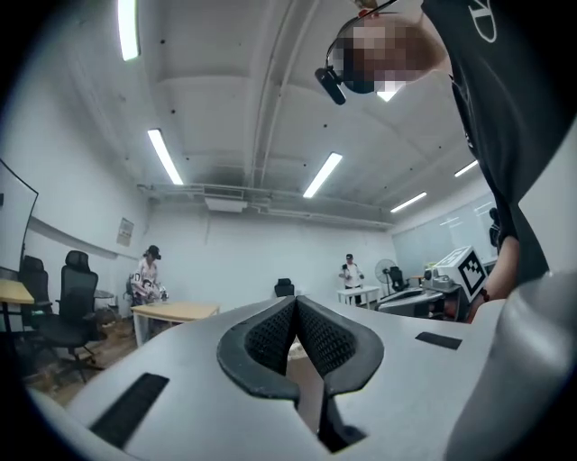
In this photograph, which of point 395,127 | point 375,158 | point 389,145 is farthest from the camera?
point 375,158

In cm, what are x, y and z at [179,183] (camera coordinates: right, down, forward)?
(-214.7, -88.6, 209.4)

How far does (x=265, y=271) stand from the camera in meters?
3.295

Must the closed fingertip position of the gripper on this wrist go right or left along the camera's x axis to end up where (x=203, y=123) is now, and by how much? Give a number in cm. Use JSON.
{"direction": "left", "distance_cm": 152.3}

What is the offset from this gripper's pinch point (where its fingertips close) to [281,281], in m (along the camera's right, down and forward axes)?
(-0.269, 1.194, 3.040)

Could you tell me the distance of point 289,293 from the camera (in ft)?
9.966

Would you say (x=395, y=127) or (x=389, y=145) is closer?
(x=395, y=127)

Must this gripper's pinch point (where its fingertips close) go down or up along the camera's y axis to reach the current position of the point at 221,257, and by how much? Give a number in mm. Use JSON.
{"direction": "down", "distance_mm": 626}

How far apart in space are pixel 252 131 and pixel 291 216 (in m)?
2.384

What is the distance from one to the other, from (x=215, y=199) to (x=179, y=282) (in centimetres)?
217.1

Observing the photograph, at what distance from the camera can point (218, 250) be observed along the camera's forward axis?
3.137 m

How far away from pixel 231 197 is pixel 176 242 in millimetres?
1876

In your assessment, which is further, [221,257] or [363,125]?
[221,257]

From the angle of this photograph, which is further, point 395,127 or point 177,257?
point 177,257

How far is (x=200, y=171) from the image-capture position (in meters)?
2.734

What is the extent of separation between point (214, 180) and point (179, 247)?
191.0 cm

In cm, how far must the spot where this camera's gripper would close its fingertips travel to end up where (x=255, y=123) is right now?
252.9

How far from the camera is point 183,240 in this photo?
2.920m

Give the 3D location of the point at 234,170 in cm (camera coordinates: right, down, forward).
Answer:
(-136.9, -140.3, 295.0)

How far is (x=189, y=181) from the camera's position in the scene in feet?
9.617

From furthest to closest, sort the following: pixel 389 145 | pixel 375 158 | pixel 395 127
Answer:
pixel 375 158, pixel 389 145, pixel 395 127

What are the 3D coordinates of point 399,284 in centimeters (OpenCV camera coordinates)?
(341.7, 174.6, 353.0)

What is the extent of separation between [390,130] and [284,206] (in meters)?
3.172

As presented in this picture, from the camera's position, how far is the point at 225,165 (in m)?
2.634

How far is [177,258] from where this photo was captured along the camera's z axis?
273.0 cm

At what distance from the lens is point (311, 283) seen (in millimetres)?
3492

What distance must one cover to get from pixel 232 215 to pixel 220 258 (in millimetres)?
1199
